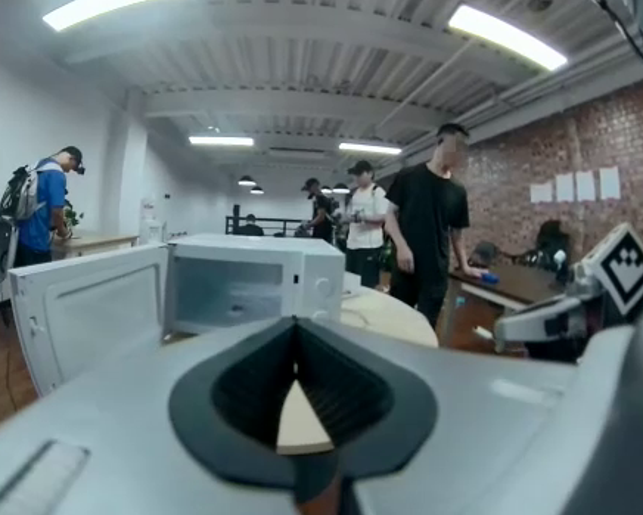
Out of the spot at pixel (356, 320) and the spot at pixel (176, 164), closest to the camera is the spot at pixel (356, 320).
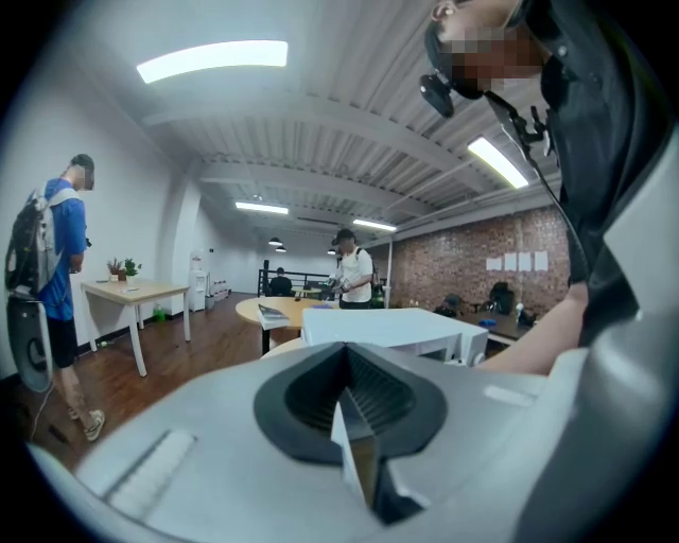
Out of the spot at pixel (393, 256) and the spot at pixel (279, 133), closest to the camera is the spot at pixel (279, 133).
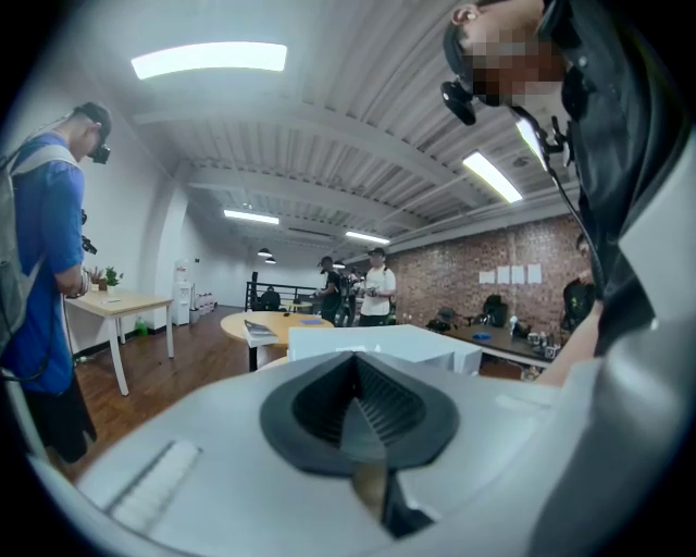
Out of the spot at pixel (422, 232) and the spot at pixel (374, 186), closest to the camera is the spot at pixel (374, 186).
